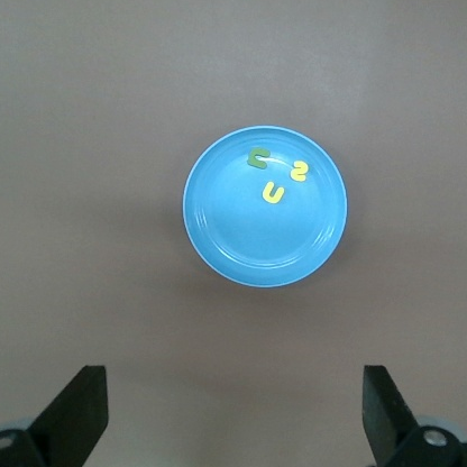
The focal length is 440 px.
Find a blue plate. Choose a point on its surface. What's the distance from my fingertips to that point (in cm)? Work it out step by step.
Where the fingertips would meet: pixel (236, 374), depth ≈ 16.4 cm
Blue plate: pixel (264, 197), depth ≈ 54.1 cm
Forward = object depth - fingertip depth = 54.1 - 16.4 = 37.7 cm
Right of the fingertips ≈ 1.1 cm
Down from the fingertips ≈ -7.9 cm
Distance = √(forward² + right² + down²) = √(37.7² + 1.1² + (-7.9)²) = 38.5 cm
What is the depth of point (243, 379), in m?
0.592
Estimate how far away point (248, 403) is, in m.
0.598
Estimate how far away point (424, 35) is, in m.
0.515
